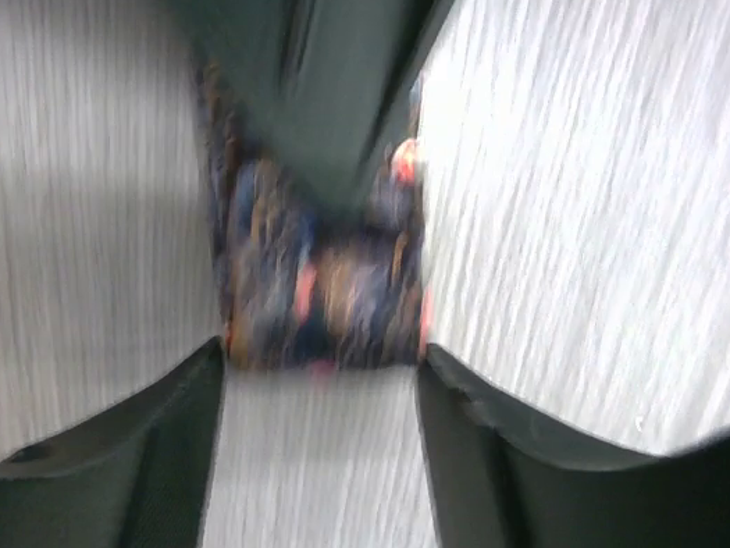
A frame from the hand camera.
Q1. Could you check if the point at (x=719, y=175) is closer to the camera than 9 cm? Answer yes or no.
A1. no

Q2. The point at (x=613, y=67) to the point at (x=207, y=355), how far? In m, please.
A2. ~0.132 m

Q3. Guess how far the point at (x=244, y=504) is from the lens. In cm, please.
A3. ~17.4 cm

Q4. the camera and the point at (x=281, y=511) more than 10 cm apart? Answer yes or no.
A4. yes

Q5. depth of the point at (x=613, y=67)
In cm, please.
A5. ~15.2 cm

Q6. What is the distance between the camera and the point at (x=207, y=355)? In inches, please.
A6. ~5.1 in

